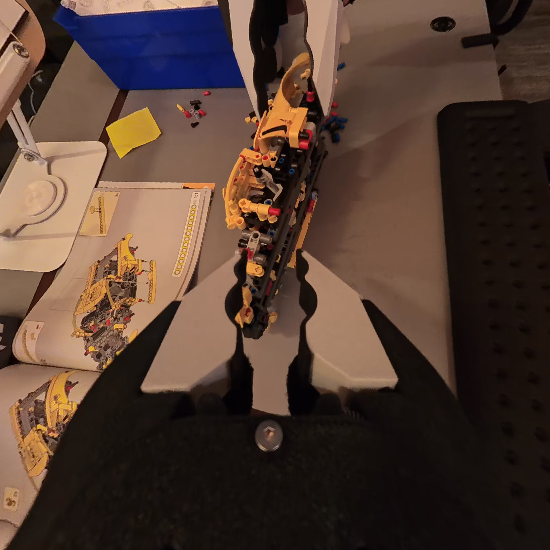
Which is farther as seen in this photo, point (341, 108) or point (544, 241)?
point (341, 108)

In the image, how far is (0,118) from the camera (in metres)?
0.238

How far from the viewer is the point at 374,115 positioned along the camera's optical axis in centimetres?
32.7

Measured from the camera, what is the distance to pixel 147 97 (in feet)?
1.313

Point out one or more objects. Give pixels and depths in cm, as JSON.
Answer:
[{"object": "grey table", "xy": [387, 208], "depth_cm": 28.5}, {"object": "instruction booklet", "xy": [143, 238], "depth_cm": 31.7}]

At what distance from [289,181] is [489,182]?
0.776ft

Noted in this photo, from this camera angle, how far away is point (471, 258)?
23.8 centimetres

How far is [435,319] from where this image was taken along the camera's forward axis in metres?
0.243

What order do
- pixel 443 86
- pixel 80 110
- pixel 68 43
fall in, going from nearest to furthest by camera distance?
1. pixel 443 86
2. pixel 80 110
3. pixel 68 43

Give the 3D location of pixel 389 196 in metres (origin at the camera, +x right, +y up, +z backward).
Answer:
(0.144, 0.099, -0.289)

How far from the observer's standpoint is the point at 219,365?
68 millimetres

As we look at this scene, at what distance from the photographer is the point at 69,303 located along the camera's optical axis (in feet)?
0.927

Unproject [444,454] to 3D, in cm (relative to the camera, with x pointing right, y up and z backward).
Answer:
(3.7, -3.9, -5.0)

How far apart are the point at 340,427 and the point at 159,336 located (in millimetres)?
61

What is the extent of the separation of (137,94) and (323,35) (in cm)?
39.9

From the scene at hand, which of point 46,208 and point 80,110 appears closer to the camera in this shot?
point 46,208

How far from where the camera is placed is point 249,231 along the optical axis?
184 mm

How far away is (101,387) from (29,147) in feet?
1.611
